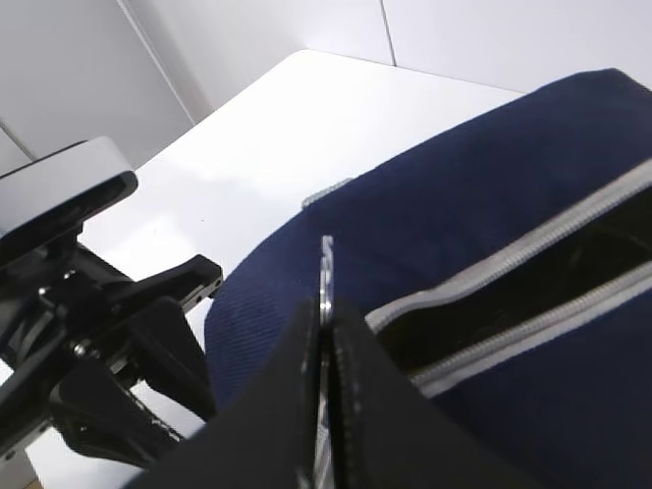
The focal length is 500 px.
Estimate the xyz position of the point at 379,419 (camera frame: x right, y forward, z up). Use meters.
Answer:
(0.007, 0.071, -0.027)

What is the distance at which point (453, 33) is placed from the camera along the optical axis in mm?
622

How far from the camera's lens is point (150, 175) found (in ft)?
2.42

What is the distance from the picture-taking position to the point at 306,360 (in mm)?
88

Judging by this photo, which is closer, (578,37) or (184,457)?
(184,457)

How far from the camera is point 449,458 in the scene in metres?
0.06

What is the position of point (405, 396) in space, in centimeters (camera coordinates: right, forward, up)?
(1.2, 7.7, -2.6)

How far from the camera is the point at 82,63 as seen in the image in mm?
1281

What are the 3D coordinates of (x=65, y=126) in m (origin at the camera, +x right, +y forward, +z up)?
(-0.658, 1.264, 0.247)

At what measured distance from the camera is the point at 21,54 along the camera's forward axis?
116.0 cm

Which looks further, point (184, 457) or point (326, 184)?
point (326, 184)

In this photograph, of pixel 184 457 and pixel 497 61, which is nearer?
pixel 184 457

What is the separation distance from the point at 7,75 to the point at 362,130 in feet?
3.06

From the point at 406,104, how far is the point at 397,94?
0.101ft

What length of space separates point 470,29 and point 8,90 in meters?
1.05

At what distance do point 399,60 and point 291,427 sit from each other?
0.72 metres

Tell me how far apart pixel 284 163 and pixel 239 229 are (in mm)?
119

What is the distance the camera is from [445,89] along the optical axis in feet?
2.18

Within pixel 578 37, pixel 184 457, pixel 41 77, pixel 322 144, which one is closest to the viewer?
pixel 184 457

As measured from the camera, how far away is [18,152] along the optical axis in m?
1.15

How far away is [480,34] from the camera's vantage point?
59.3 cm

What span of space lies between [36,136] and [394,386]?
135.0cm

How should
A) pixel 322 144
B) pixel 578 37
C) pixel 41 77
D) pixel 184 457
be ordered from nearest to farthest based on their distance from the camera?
pixel 184 457 < pixel 578 37 < pixel 322 144 < pixel 41 77
